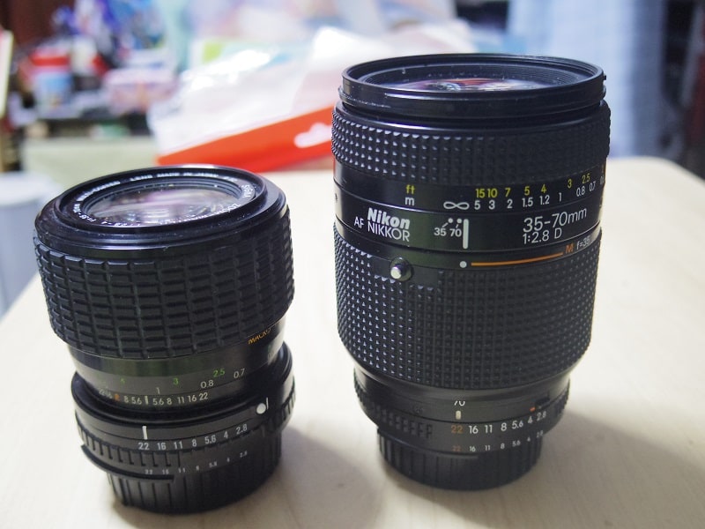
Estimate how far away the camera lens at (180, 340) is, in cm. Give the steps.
Endpoints: (167, 166), (167, 514)
Actual size ≈ 9.9 cm
Size in the image = 514 - 166 = 348 px
Focal length ≈ 790 px
Distance = focal length × actual size / size in the image = 790 × 9.9 / 348 = 22.5 cm
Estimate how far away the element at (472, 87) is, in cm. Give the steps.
Endpoints: (341, 87), (604, 87)
Actual size ≈ 6.9 cm
Size in the image = 604 - 341 = 263 px
Distance = focal length × actual size / size in the image = 790 × 6.9 / 263 = 20.7 cm
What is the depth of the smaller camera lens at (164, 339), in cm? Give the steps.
Endpoints: (162, 166), (162, 512)
Actual size ≈ 9.9 cm
Size in the image = 512 - 166 = 346 px
Distance = focal length × actual size / size in the image = 790 × 9.9 / 346 = 22.6 cm
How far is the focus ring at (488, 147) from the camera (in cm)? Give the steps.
Endpoints: (331, 146), (609, 142)
Actual size ≈ 7.4 cm
Size in the image = √((609 - 331)² + (146 - 142)²) = 278 px
Distance = focal length × actual size / size in the image = 790 × 7.4 / 278 = 21.0 cm
